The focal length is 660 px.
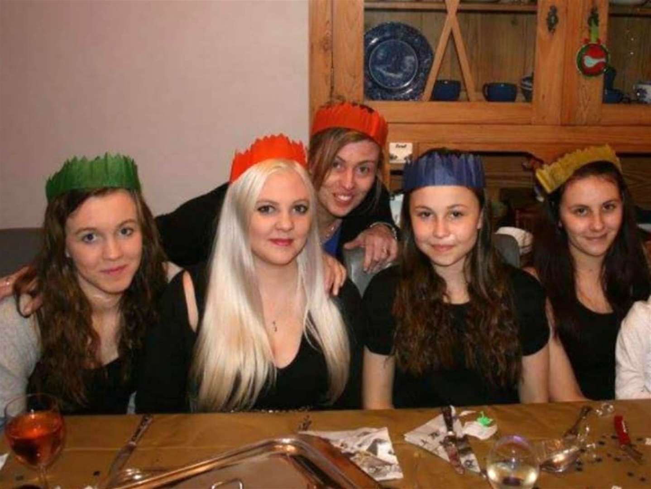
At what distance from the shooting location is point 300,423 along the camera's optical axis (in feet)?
3.82

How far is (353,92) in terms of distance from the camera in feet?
7.73

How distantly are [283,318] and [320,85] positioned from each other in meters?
1.11

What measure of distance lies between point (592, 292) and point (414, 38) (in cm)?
118

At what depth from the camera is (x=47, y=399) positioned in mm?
1047

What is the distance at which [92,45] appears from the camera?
2.53 metres

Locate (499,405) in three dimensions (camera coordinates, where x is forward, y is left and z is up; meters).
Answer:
(1.21, -0.32, -0.30)

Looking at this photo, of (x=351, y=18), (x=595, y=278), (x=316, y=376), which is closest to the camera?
(x=316, y=376)

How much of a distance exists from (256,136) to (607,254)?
1.41 metres

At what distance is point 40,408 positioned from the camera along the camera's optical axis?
104 centimetres

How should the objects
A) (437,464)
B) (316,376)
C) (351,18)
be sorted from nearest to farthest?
(437,464), (316,376), (351,18)

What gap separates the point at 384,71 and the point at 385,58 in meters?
0.05

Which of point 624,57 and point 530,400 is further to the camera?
point 624,57

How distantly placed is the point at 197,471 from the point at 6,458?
1.54 ft

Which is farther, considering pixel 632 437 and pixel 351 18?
pixel 351 18

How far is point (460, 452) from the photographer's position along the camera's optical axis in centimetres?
107

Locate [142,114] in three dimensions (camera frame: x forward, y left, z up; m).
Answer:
(2.58, 0.72, 0.51)

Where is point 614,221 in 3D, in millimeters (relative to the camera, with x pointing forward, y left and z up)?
(1698, -748, 59)

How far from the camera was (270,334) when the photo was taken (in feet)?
4.95

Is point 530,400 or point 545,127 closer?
point 530,400

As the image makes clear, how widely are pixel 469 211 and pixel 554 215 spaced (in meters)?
0.38

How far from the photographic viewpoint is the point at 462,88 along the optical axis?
2439mm

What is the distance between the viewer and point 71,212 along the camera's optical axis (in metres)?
1.43
